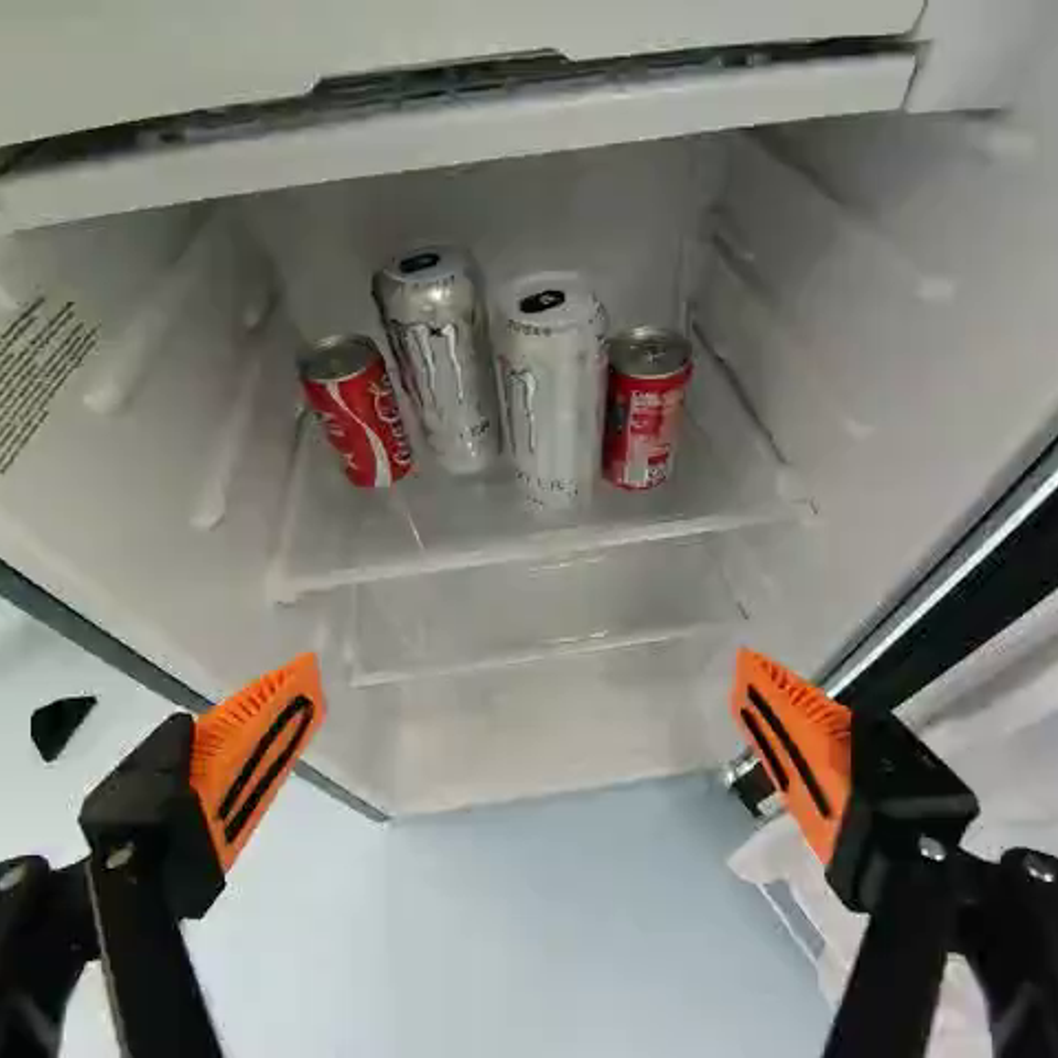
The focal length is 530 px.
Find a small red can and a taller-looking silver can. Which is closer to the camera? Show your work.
Small red can: pixel (347, 386), depth ≈ 34.6 cm
Taller-looking silver can: pixel (426, 287), depth ≈ 30.5 cm
Comparison: 30.5 < 34.6
Closer: taller-looking silver can
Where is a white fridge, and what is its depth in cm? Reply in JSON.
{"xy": [915, 221], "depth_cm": 25.2}
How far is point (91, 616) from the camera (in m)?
0.234
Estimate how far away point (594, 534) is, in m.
0.389
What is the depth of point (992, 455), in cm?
23.8
